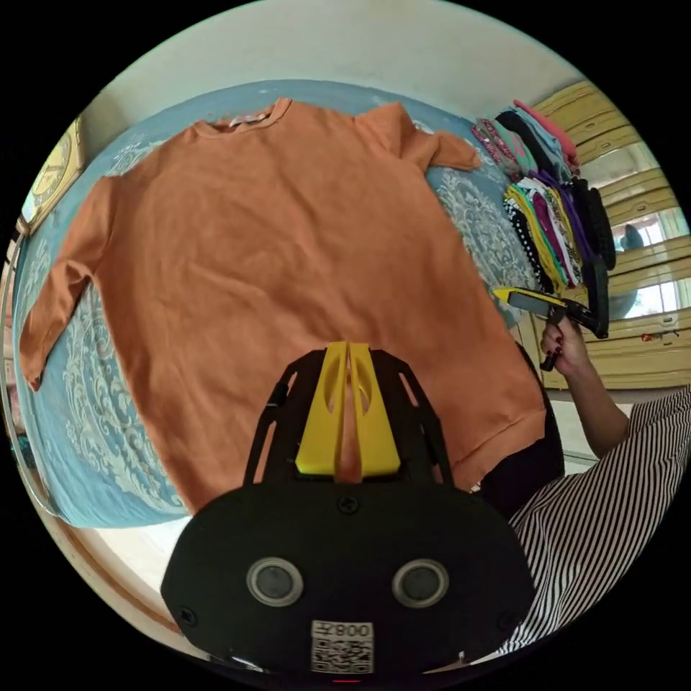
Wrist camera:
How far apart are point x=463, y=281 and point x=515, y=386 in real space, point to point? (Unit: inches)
12.8 inches or so.

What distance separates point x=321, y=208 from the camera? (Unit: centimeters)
37.5 centimeters from the camera.

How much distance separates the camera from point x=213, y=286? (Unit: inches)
Roughly 12.4 inches from the viewpoint.

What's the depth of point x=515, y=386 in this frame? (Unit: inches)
Around 17.4 inches.

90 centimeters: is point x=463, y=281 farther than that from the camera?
no

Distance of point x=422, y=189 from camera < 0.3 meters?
no

